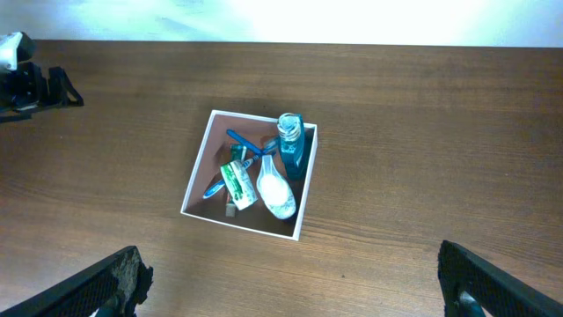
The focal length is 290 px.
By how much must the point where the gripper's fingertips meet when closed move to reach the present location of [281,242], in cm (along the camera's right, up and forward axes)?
(0.6, -12.0, 42.5)

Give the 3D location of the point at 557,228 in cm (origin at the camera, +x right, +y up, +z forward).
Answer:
(45.9, -11.7, 46.7)

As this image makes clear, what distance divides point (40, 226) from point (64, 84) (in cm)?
33.8

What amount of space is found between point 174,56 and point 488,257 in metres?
0.76

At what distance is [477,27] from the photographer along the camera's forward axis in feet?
1.79

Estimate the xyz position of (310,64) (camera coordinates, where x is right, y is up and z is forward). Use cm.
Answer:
(7.0, 20.7, 63.4)

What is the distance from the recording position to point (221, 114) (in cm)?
52.5

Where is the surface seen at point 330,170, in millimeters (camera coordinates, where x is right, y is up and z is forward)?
(99, -24, 551)

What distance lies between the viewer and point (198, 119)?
0.63 metres

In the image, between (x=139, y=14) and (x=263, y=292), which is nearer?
(x=263, y=292)

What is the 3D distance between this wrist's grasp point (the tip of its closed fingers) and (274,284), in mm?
446

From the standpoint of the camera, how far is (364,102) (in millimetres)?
585

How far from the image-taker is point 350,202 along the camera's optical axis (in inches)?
20.73

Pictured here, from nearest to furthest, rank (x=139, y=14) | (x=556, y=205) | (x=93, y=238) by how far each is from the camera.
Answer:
(x=556, y=205) → (x=93, y=238) → (x=139, y=14)

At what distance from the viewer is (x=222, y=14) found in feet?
2.01

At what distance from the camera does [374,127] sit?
1.856 feet

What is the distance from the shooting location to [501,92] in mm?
553

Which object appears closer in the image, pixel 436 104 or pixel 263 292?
pixel 263 292

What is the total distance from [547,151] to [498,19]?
10.08 inches

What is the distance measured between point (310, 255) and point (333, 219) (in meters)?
0.08

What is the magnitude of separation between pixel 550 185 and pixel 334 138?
0.38 metres

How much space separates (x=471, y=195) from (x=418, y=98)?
0.688 feet

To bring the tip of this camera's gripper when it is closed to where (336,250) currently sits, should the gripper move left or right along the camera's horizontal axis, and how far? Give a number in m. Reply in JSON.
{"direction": "right", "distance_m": 0.102}

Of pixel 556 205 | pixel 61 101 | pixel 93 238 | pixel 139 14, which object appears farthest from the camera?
pixel 139 14

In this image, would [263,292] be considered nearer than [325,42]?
Yes

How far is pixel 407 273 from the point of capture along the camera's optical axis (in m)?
0.48

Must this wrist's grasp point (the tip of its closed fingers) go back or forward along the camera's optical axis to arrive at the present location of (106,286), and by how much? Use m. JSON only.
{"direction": "back", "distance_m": 0.018}
